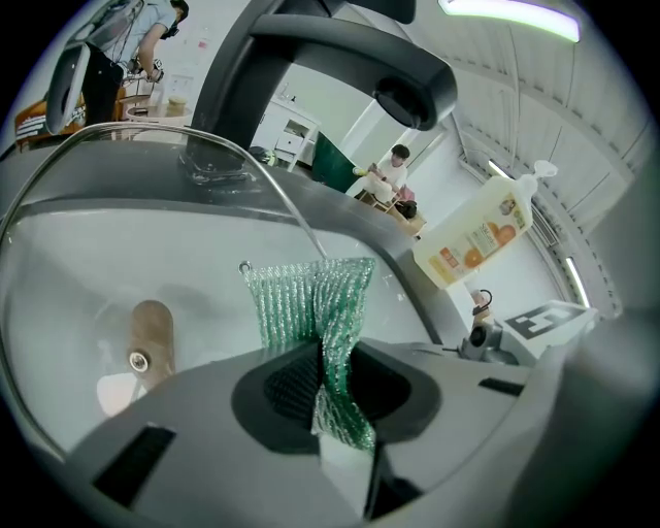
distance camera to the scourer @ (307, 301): 10.1 centimetres
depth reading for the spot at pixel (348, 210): 23.2 centimetres
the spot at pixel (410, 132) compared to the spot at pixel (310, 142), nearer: the spot at pixel (310, 142)
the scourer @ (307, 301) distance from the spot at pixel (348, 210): 17.3 centimetres
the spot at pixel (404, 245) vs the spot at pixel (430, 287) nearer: the spot at pixel (430, 287)
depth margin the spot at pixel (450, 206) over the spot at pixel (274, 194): 331.8 centimetres
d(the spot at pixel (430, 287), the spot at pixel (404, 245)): 9.0 centimetres
